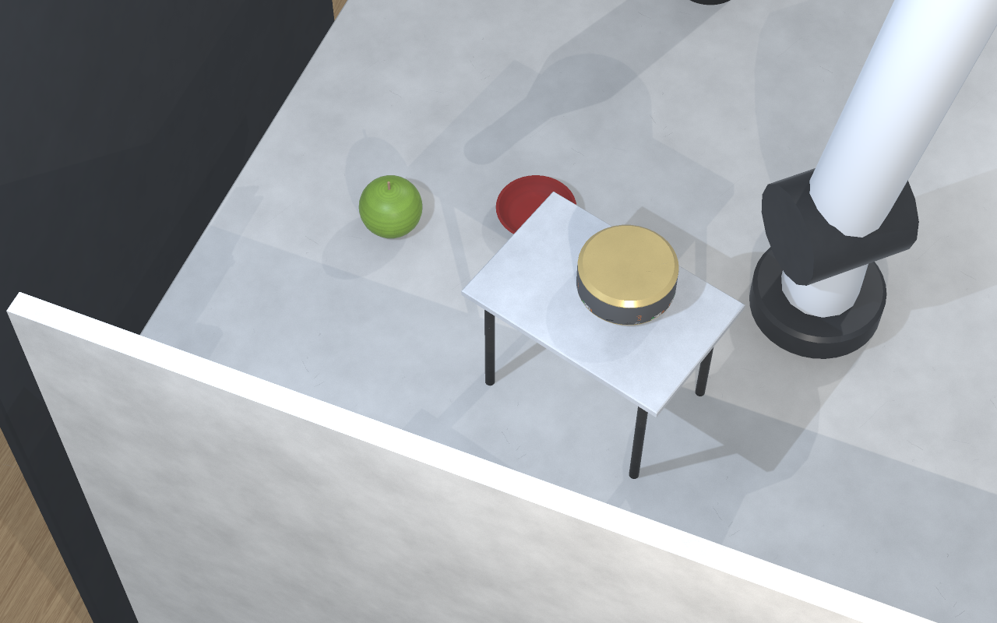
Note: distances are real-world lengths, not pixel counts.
Q: How far does the spot at x=557, y=251 sit from the spot at x=543, y=522? Roughly is fine.
A: 0.3 m
Q: Please tell me the depth of the spot at x=543, y=522 as seen from the camera.
A) 1.3 m
B) 0.5 m
C) 0.3 m
D) 0.8 m
A: A)
Q: If you stretched a string from the can at x=627, y=275 straight to the spot at x=170, y=355, how long would it be?
A) 0.2 m
B) 0.6 m
C) 0.4 m
D) 1.0 m
A: C)
Q: What's the depth of the can at x=627, y=275 in this frame?
A) 1.5 m
B) 2.6 m
A: A)
Q: How far away from the viewer does the spot at x=557, y=251 sit?
A) 0.3 m
B) 1.5 m
C) 0.7 m
A: B)
Q: What's the z-distance of the spot at x=93, y=418 from the camera?
A) 1.5 m
B) 2.7 m
A: A)
Q: From this vantage point, how far off is the spot at x=857, y=117?
A) 1.4 m
B) 0.4 m
C) 0.2 m
D) 0.7 m
A: A)
Q: What's the 3D distance the spot at x=93, y=418 to the spot at x=857, y=117?
A) 0.7 m
B) 1.0 m
C) 0.3 m
D) 0.5 m
A: A)
